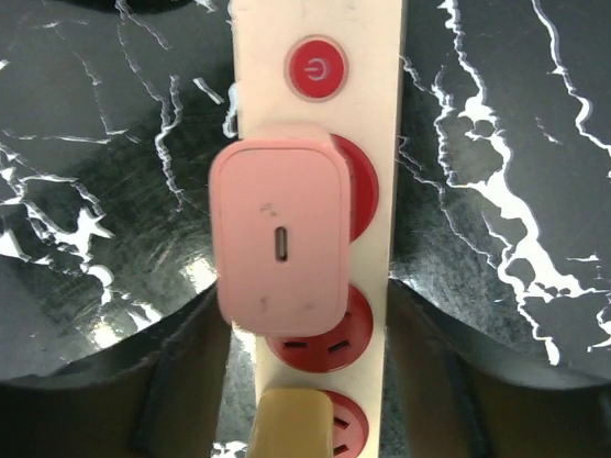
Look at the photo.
The way the long beige socket strip must go, vertically in the frame, to land at the pink plug located at (280,181) is down.
the yellow-orange block-shaped plug located at (290,450) is the destination; in depth from the camera, the pink plug located at (280,181) goes farther
For the pink plug located at (280,181) versus the yellow-orange block-shaped plug located at (290,450) in the camera frame, the vertical direction is up.
